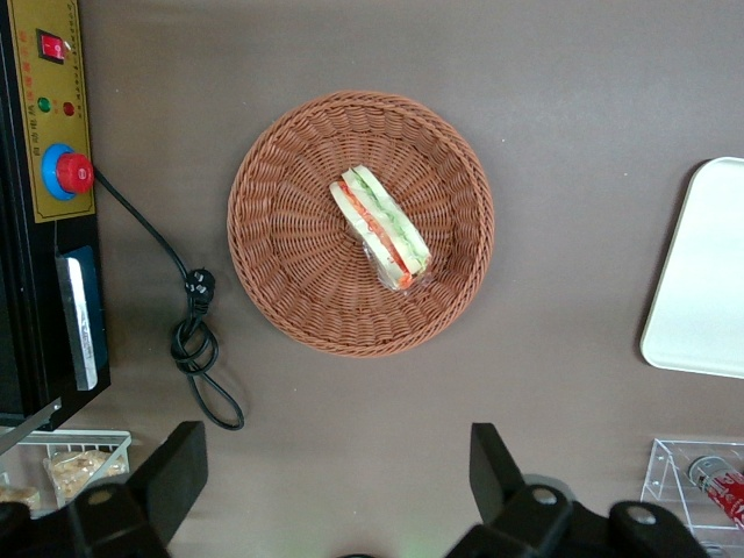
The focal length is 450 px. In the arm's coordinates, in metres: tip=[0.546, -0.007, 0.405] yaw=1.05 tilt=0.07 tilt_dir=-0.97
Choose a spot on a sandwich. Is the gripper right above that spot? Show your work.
Sandwich: pixel (393, 243)
Spot straight below the gripper: (373, 253)
Error right in the image ~ 0.023 m
Error up in the image ~ 0.026 m
Image right, in the arm's axes = (cos(yaw), sin(yaw)) = (cos(1.05), sin(1.05)) = (0.498, 0.867)
Image up, in the arm's axes = (-sin(yaw), cos(yaw)) = (-0.867, 0.498)
Move = error right * image right + error up * image up = 0.023 * (0.498, 0.867) + 0.026 * (-0.867, 0.498) = (-0.011, 0.033) m
Goal = tip + move = (0.546, -0.007) + (-0.011, 0.033) = (0.535, 0.026) m
Length of the move = sqrt((-0.011)**2 + 0.033**2) = 0.035 m
Lined up (within 0.02 m)? 0.035 >= 0.02, so no
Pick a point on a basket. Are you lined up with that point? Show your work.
Basket: pixel (303, 267)
Spot straight below the gripper: (373, 253)
Error right in the image ~ -0.084 m
Error up in the image ~ -0.016 m
Image right, in the arm's axes = (cos(yaw), sin(yaw)) = (cos(1.05), sin(1.05)) = (0.498, 0.867)
Image up, in the arm's axes = (-sin(yaw), cos(yaw)) = (-0.867, 0.498)
Move = error right * image right + error up * image up = -0.084 * (0.498, 0.867) + (-0.016) * (-0.867, 0.498) = (-0.028, -0.081) m
Goal = tip + move = (0.546, -0.007) + (-0.028, -0.081) = (0.518, -0.088) m
Length of the move = sqrt((-0.028)**2 + (-0.081)**2) = 0.086 m
Lined up (within 0.02 m)? 0.086 >= 0.02, so no
